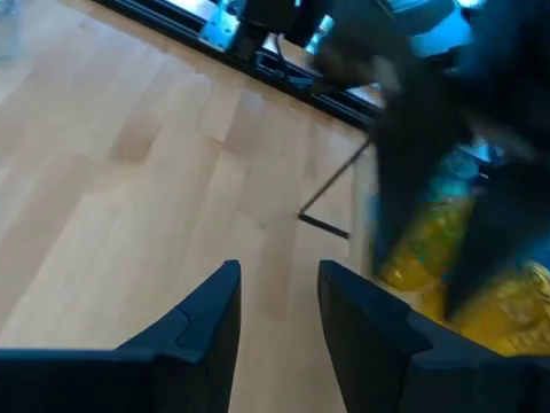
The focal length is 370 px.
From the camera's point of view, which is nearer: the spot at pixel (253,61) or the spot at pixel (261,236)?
The spot at pixel (261,236).
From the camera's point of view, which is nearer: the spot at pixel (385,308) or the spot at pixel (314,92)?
The spot at pixel (385,308).
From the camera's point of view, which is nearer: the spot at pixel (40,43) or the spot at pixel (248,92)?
The spot at pixel (40,43).
